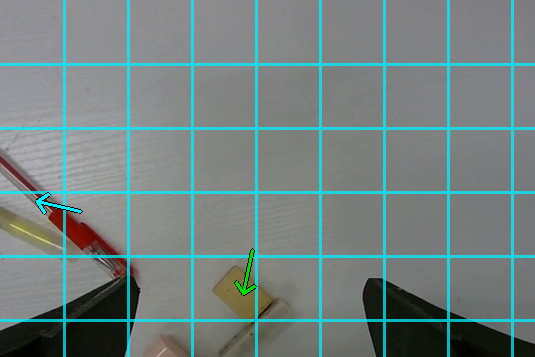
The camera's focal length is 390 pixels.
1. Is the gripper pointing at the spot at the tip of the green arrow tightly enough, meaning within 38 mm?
No.
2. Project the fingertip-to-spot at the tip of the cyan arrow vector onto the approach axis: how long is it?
87 mm.
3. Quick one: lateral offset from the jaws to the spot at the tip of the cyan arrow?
Left: 131 mm.
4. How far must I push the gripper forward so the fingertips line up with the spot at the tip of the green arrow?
47 mm.
